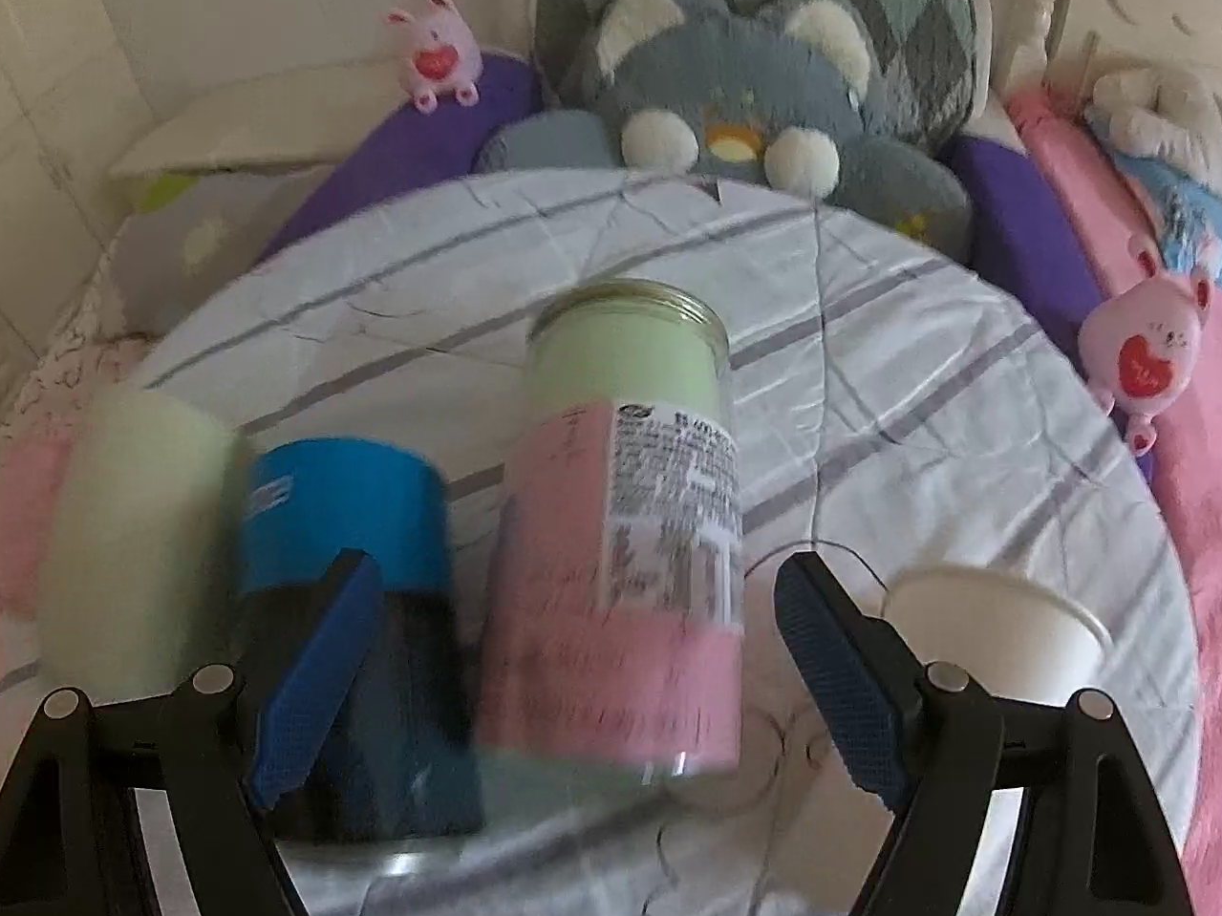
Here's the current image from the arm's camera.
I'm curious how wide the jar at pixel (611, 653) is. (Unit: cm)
5.8 cm
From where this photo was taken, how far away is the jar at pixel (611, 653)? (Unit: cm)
11.2 cm
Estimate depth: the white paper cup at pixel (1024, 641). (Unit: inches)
3.8 in
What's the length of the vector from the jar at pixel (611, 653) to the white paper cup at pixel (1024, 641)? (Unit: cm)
9.5 cm
